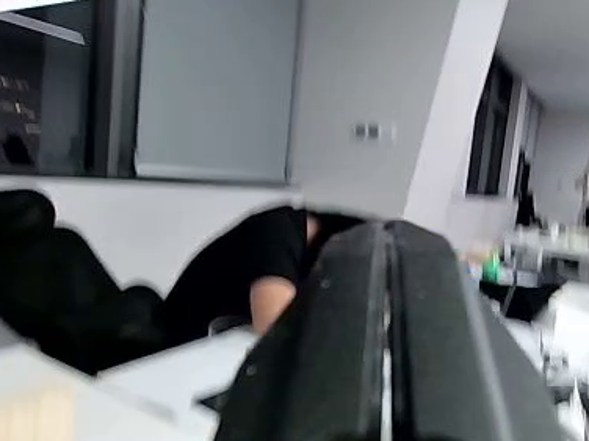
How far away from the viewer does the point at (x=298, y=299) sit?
The point at (x=298, y=299) sits about 0.074 meters away.
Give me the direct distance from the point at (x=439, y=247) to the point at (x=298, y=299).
Best guess: 0.026 meters.
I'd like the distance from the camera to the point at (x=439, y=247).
About 0.079 meters.
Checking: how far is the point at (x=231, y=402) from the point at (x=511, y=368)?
About 0.037 meters apart.
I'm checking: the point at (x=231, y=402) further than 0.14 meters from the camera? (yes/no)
No.
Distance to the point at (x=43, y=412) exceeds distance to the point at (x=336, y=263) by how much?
Just about 0.161 meters.
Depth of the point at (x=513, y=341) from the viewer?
Estimated at 0.063 meters.
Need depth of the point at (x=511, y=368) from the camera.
Approximately 0.060 meters.
